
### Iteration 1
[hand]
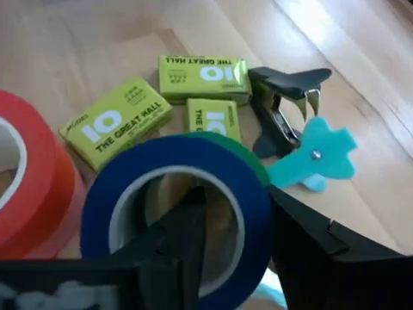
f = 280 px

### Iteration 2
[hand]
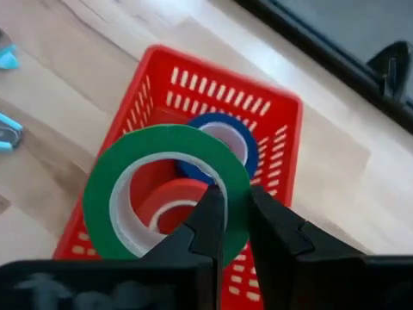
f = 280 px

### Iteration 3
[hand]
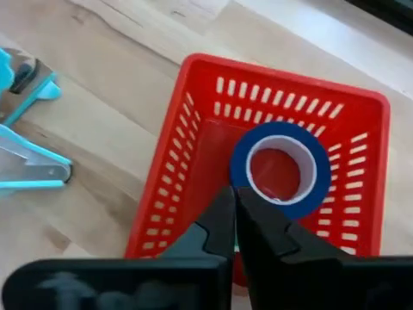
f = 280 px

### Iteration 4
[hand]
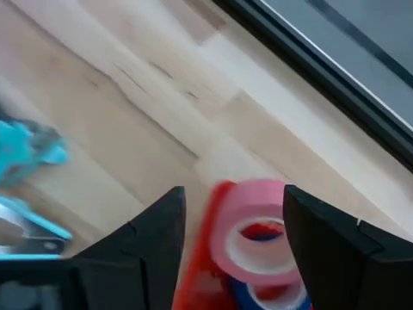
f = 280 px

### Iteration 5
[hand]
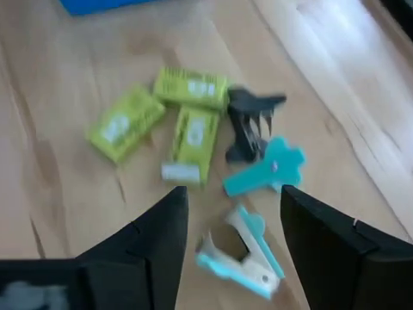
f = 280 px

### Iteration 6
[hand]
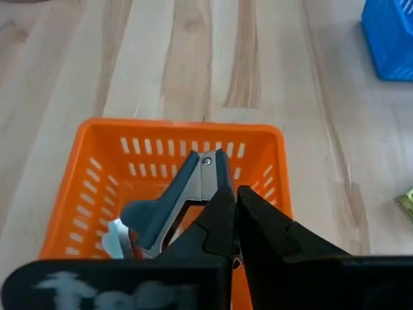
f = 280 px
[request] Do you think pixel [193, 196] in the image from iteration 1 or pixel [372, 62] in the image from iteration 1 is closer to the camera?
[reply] Pixel [193, 196] in the image from iteration 1
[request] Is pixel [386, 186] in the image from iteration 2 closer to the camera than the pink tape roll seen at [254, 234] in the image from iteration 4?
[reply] No
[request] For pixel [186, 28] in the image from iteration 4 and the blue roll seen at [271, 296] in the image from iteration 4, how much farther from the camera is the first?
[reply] ~0.074 m
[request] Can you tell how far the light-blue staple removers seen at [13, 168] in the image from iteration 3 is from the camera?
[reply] ~0.198 m
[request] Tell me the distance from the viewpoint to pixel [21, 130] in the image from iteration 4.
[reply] ~0.172 m
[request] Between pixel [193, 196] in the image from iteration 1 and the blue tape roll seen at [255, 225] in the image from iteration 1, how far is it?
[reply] ~0.023 m
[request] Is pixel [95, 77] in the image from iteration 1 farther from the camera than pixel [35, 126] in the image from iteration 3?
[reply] No
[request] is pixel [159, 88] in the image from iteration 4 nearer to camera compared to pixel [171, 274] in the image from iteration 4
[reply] No
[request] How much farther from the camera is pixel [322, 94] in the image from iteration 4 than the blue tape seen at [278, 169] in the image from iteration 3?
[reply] 0.072 m
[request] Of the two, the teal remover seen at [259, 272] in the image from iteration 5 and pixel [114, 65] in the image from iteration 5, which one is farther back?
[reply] Pixel [114, 65] in the image from iteration 5
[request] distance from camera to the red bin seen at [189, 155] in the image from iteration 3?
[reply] ~0.187 m
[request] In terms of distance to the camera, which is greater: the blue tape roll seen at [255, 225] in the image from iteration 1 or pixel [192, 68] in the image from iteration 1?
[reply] Pixel [192, 68] in the image from iteration 1
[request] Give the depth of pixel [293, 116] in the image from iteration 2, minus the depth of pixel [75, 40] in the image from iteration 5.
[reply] -0.034 m
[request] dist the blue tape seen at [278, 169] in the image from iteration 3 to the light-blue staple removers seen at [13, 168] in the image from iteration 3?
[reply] ~0.185 m
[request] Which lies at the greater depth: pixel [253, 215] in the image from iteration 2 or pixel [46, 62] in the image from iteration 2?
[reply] Pixel [46, 62] in the image from iteration 2
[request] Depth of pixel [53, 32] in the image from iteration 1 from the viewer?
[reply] ~0.177 m
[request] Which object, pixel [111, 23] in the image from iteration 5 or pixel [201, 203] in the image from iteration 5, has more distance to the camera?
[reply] Pixel [111, 23] in the image from iteration 5
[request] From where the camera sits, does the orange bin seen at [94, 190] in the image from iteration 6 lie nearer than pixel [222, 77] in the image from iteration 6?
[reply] Yes
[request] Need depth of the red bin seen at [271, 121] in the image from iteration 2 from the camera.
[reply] ~0.208 m
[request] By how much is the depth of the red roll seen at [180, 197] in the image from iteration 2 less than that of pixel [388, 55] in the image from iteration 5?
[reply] 0.087 m
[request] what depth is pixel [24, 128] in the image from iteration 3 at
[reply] ~0.206 m
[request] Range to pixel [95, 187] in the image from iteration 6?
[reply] ~0.163 m
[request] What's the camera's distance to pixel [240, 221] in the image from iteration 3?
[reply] ~0.091 m
